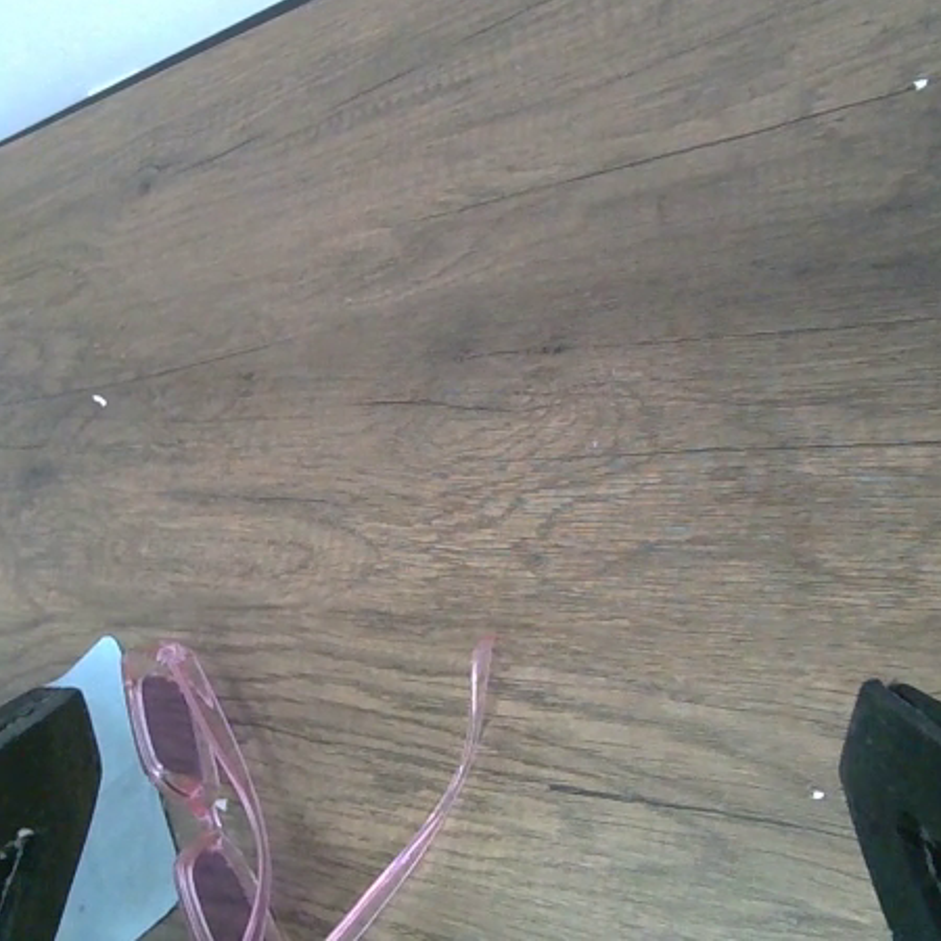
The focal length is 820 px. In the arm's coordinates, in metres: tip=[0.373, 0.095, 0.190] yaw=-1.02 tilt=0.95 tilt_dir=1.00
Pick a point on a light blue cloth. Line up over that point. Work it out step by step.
Light blue cloth: pixel (122, 889)
Going straight down, the gripper lands at: (782, 754)
Gap right in the image ≈ -0.285 m
Gap up in the image ≈ -0.055 m
Image right, in the arm's axes = (cos(yaw), sin(yaw)) = (cos(-1.02), sin(-1.02)) = (0.523, -0.852)
Image up, in the arm's axes = (-sin(yaw), cos(yaw)) = (0.852, 0.523)
Move = gap right × image right + gap up × image up = -0.285 × (0.523, -0.852) + (-0.055) × (0.852, 0.523) = (-0.196, 0.214) m
New position = tip + move = (0.373, 0.095) + (-0.196, 0.214) = (0.177, 0.309) m
Distance to move = √((-0.196)² + 0.214²) = 0.290 m
Already lined up (within 0.02 m)? 0.290 ≥ 0.02, so no
